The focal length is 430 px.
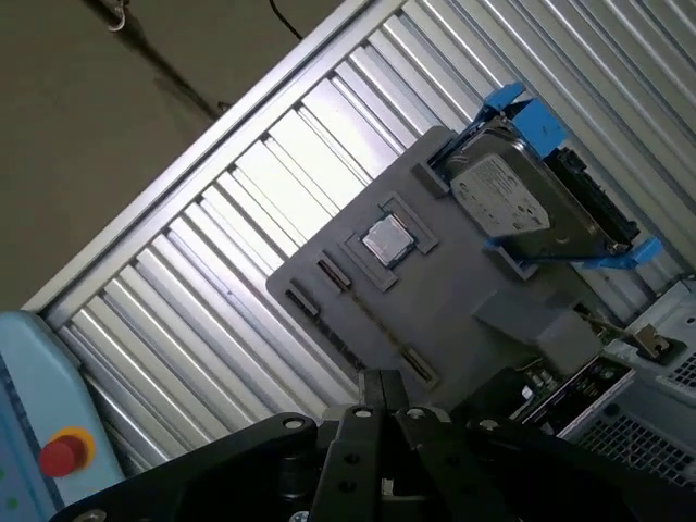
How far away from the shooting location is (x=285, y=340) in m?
0.380

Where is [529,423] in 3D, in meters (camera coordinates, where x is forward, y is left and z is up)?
(0.369, -0.156, -0.136)

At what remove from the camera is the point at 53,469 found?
0.328 meters

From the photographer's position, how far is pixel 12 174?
3.659 ft

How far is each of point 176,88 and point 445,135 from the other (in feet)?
3.166

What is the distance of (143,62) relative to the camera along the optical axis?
1099 mm

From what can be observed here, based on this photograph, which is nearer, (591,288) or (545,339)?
(545,339)

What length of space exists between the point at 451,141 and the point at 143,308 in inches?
11.52

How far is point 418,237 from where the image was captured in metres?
0.362

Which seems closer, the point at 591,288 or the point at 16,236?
the point at 591,288

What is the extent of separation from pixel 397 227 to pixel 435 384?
141 millimetres

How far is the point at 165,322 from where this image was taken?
37.8cm

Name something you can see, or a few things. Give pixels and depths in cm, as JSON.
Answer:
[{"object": "tray", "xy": [456, 315], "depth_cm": 37.4}, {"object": "red button", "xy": [54, 447], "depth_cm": 32.8}]

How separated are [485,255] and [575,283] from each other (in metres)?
0.088

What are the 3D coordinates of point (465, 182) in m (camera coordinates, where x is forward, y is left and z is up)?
(0.316, -0.086, 0.062)

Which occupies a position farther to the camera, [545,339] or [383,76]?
[383,76]

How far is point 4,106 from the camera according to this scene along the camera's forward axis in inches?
43.34

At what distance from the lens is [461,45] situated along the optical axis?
372 mm
